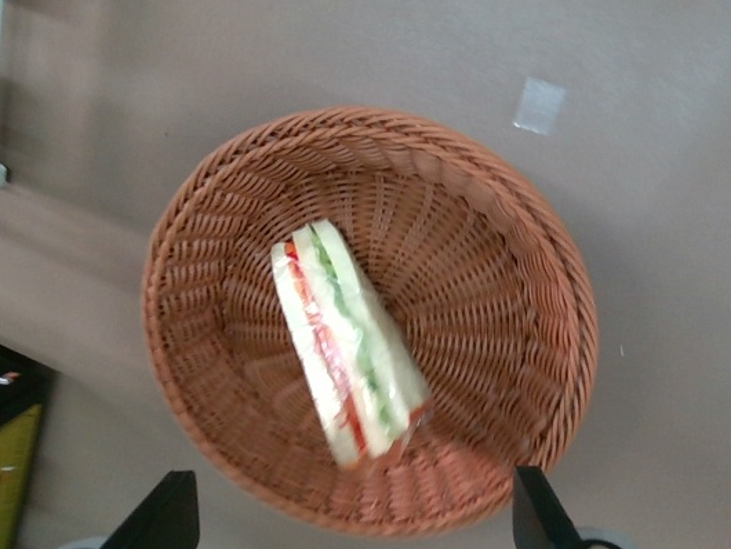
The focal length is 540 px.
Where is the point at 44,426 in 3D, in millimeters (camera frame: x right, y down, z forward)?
(-284, 135, 485)

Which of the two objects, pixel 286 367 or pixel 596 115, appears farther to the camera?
pixel 286 367

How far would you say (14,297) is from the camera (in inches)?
17.75

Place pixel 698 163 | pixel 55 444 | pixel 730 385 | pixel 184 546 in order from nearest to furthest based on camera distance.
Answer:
pixel 184 546, pixel 698 163, pixel 730 385, pixel 55 444

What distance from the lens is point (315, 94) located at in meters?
0.36

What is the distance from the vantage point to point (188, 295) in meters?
0.38

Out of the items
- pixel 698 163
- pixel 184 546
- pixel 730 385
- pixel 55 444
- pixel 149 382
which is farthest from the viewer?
pixel 55 444

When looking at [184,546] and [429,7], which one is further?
[429,7]

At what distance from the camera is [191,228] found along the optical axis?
0.35m

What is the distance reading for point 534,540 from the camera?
12.3 centimetres

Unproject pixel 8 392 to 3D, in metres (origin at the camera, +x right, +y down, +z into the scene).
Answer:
(-0.275, 0.091, 0.424)

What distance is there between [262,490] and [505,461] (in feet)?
0.57

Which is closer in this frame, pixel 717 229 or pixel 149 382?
pixel 717 229

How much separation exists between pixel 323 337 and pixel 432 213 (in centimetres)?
11.1

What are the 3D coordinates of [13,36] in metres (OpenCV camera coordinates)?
(-0.246, -0.166, 0.386)

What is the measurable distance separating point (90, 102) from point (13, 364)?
8.81 inches

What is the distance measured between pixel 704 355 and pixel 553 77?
215 millimetres

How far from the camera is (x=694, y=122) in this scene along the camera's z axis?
31.9 cm

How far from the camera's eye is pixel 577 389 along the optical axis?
0.32m

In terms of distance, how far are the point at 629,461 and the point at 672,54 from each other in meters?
0.28

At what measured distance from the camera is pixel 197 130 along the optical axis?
1.250 feet

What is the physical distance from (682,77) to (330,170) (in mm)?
224

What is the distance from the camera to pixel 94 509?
1.653 feet
